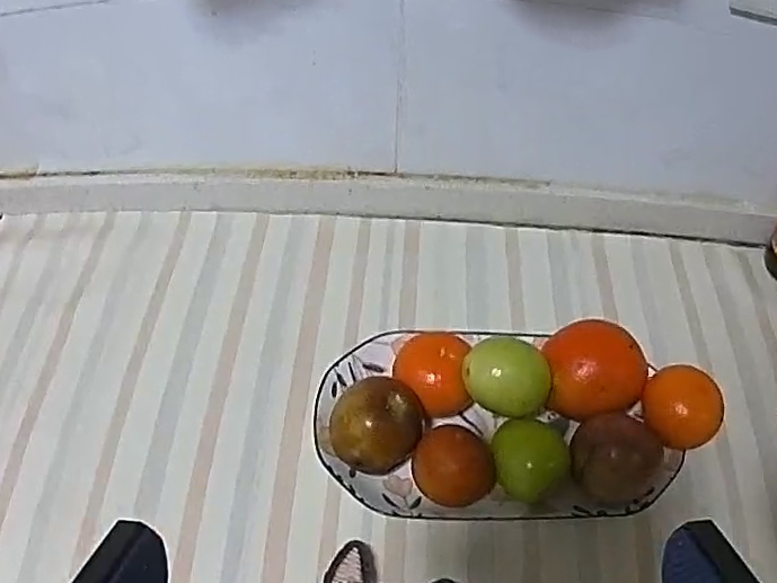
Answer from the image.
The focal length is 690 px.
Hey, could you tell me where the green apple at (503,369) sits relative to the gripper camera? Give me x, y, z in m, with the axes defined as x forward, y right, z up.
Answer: (0.456, 0.061, -0.024)
